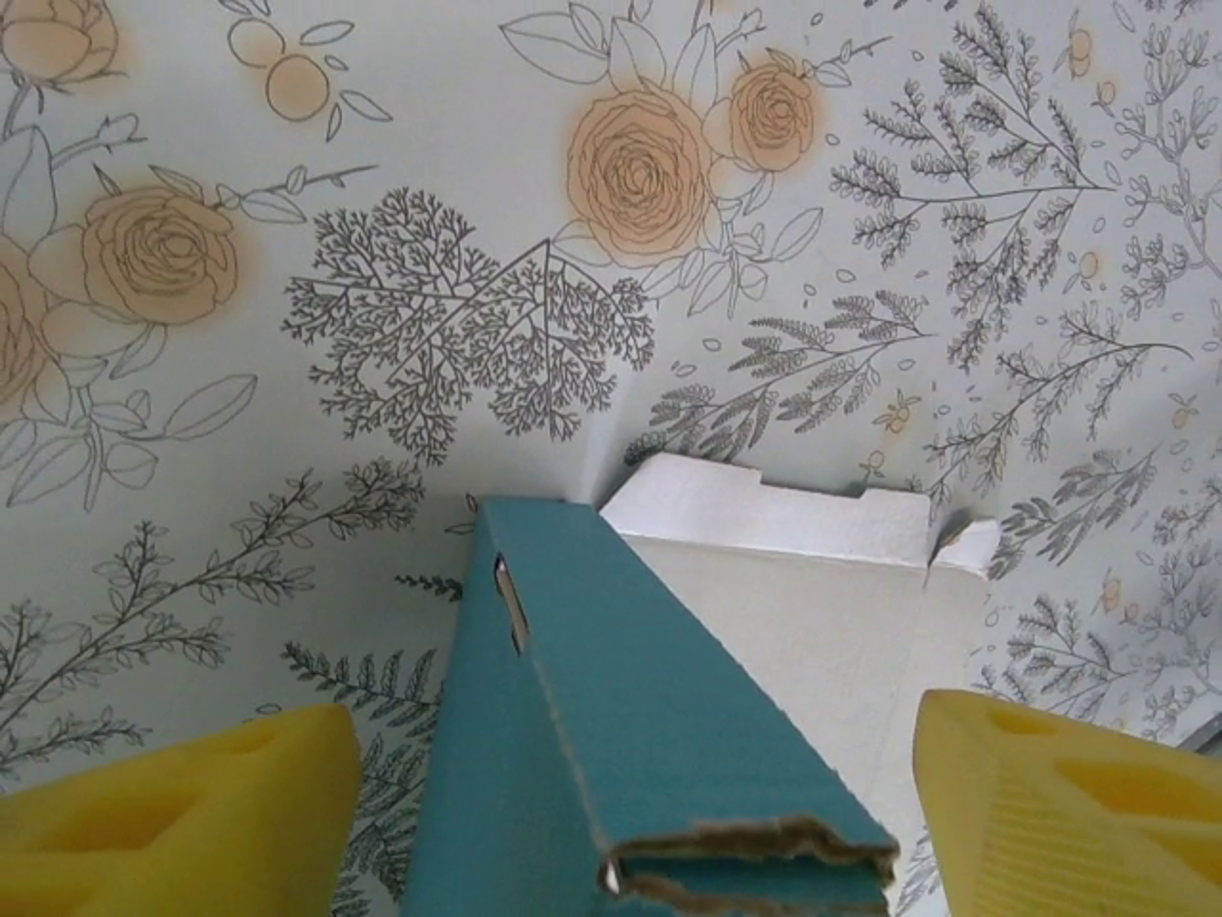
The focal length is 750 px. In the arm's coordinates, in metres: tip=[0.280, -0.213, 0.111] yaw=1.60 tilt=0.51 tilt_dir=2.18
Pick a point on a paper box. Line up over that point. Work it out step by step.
Paper box: at (617, 696)
Going straight down, the gripper lands at: (484, 570)
Error right in the image ≈ -0.004 m
Error up in the image ≈ 0.007 m (measured parallel to the ground, though from here the point appears below the landing spot)
Image right, in the arm's axes = (cos(yaw), sin(yaw)) = (cos(1.60), sin(1.60)) = (-0.029, 1.000)
Image up, in the arm's axes = (-sin(yaw), cos(yaw)) = (-1.000, -0.029)
Move = error right × image right + error up × image up = -0.004 × (-0.029, 1.000) + 0.007 × (-1.000, -0.029) = (-0.007, -0.004) m
New position = tip + move = (0.280, -0.213) + (-0.007, -0.004) = (0.273, -0.217) m
Length of the move = √((-0.007)² + (-0.004)²) = 0.008 m
Lined up before the move (within 0.02 m)? 0.008 < 0.02, so yes
